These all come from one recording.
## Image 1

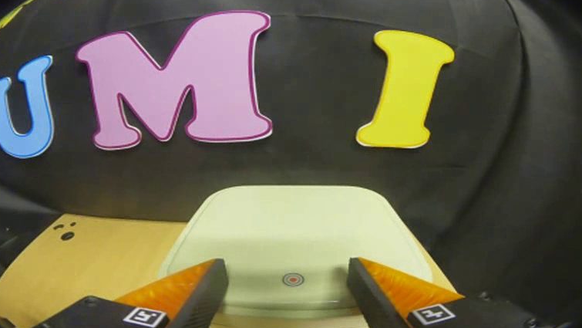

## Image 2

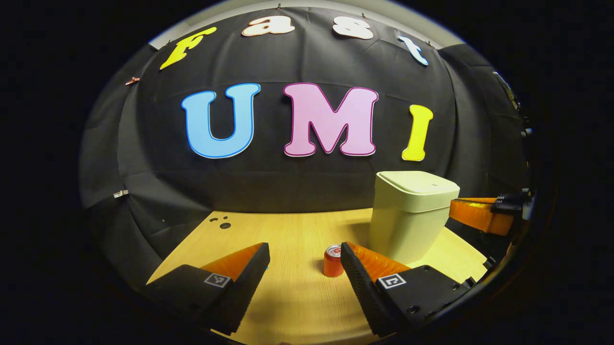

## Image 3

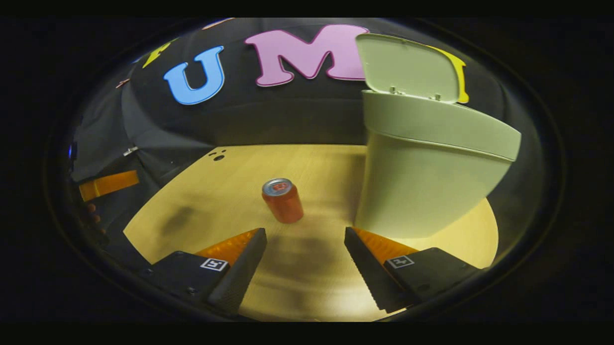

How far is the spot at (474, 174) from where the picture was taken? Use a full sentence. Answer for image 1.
The spot at (474, 174) sits 512 mm from the camera.

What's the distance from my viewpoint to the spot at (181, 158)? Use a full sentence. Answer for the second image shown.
From the lens, the spot at (181, 158) is about 500 mm away.

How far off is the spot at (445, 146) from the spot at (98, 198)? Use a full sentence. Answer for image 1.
The spot at (98, 198) and the spot at (445, 146) sit about 945 mm from each other.

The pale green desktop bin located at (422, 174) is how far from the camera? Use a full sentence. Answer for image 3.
The range from the camera to the pale green desktop bin located at (422, 174) is 122 mm.

